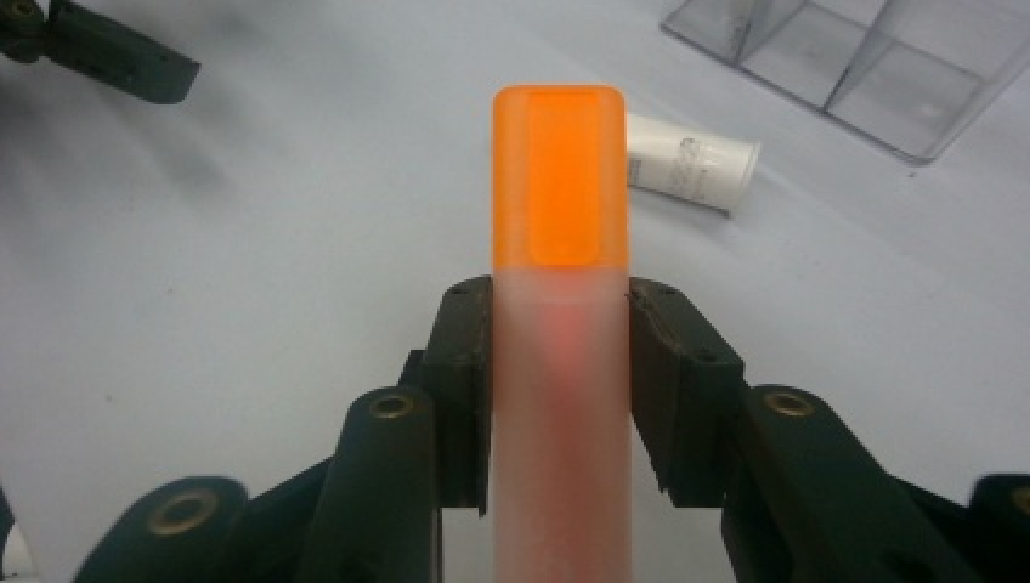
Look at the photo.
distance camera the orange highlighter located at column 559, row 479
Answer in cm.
8.3 centimetres

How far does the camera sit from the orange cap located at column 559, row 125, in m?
0.086 metres

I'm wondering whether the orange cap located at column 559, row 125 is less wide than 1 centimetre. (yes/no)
No

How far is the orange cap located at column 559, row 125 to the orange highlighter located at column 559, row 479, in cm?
5.7 centimetres

